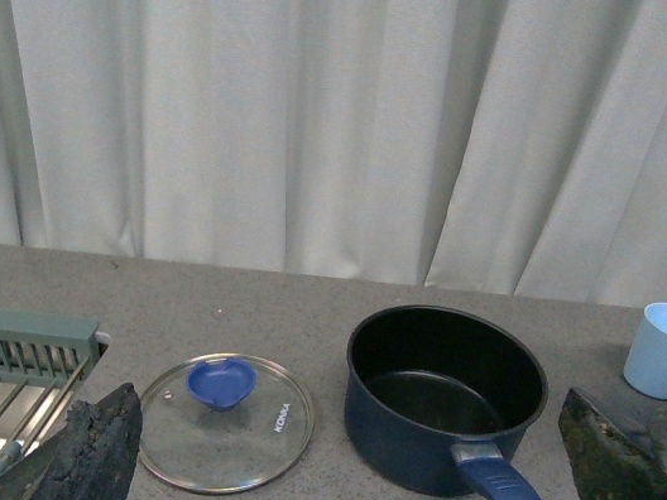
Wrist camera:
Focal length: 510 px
TCP to the pot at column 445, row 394 along tool axis (mm): 329
left or right from the jaws to the pot: right
